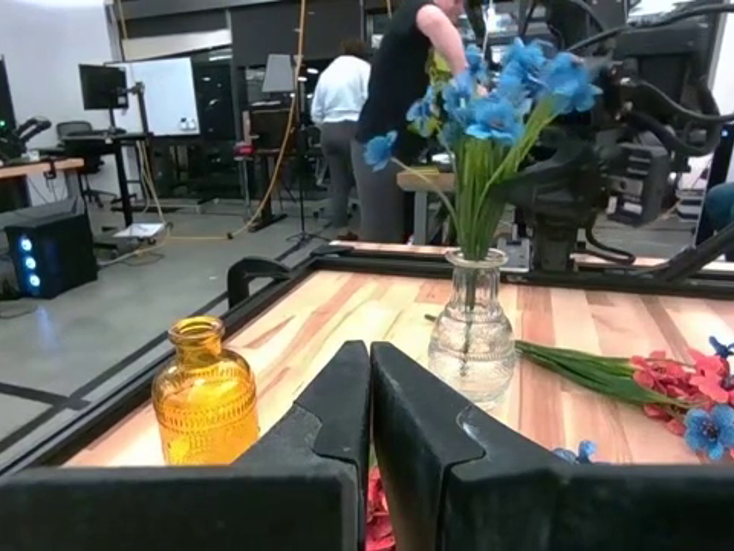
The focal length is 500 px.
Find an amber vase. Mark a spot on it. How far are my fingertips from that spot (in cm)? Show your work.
Where the fingertips would meet: at (367, 367), depth ≈ 11.0 cm
Amber vase: at (205, 410), depth ≈ 29.1 cm
Ahead = object depth - fingertip depth = 29.1 - 11.0 = 18.1 cm
Right of the fingertips ≈ -7.8 cm
Down from the fingertips ≈ 5.8 cm
Straight-line distance = sqrt(ahead^2 + right^2 + down^2) = sqrt(18.1^2 + (-7.8)^2 + 5.8^2) = 20.5 cm
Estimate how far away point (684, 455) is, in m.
0.356
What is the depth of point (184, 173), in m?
5.631
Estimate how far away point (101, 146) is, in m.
3.885
